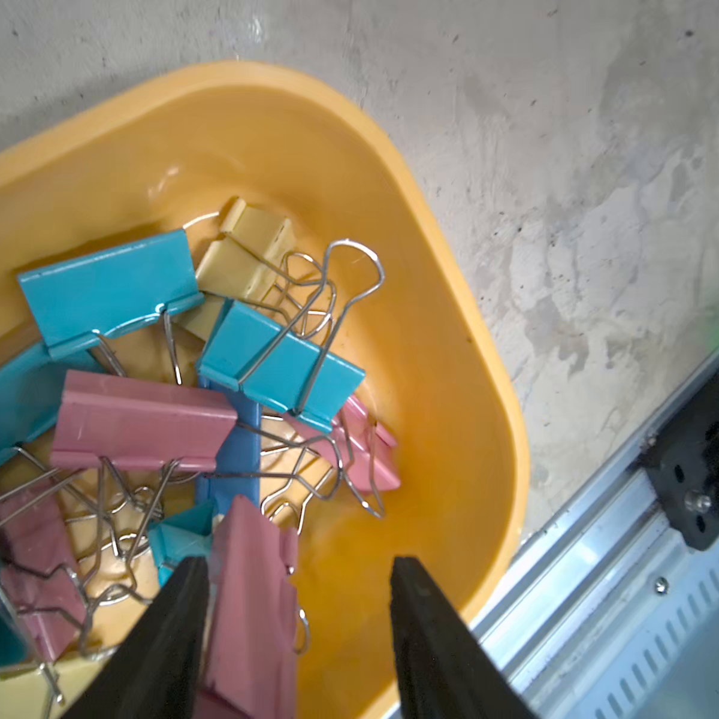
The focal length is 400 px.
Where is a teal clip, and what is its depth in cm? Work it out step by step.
Location: (103, 293)
Edge pixels: (100, 252), (124, 333)
Apparent size = sqrt((124 - 100)^2 + (333 - 252)^2) = 84 px
Actual size ≈ 2.6 cm
Depth = focal length * actual size / apparent size = 400 * 2.6 / 84 = 12.4 cm
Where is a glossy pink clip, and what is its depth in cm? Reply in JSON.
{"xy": [363, 432], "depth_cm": 16.8}
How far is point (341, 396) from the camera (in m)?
0.14
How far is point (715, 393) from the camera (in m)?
0.24
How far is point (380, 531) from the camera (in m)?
0.17
